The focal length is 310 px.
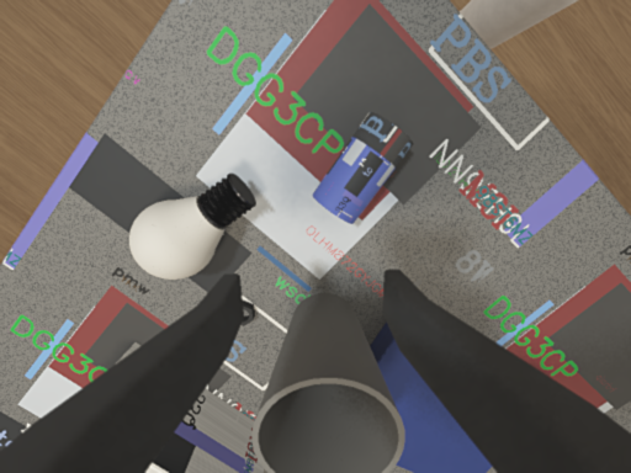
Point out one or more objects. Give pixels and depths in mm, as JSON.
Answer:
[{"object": "battery", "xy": [362, 168], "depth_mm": 176}, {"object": "cup", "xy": [327, 410], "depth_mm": 195}, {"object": "nut", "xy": [249, 311], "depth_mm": 231}, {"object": "bulb", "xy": [187, 229], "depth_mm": 177}]

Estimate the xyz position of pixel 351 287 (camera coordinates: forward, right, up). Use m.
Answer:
(0.234, 0.028, -0.039)

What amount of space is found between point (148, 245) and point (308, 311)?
0.11 meters

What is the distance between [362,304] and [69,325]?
0.773ft

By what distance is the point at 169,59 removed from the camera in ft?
0.62

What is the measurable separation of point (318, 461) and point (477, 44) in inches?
10.22

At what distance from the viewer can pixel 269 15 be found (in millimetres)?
183

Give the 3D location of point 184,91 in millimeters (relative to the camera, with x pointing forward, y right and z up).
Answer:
(196, -84, 93)

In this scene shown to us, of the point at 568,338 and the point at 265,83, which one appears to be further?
the point at 568,338

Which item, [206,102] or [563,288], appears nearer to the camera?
[206,102]

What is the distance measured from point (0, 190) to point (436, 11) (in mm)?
1539

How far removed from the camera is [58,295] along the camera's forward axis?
23.8 cm

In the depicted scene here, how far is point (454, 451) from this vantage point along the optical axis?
247mm

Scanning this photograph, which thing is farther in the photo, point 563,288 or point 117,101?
point 563,288

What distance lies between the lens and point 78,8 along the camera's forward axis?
951 millimetres

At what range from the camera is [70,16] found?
3.143 feet

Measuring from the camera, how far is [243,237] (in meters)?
0.22

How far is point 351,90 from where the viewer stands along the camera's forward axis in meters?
0.20
